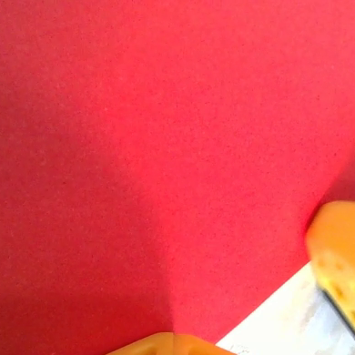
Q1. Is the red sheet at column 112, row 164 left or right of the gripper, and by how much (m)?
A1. left: 0.012 m

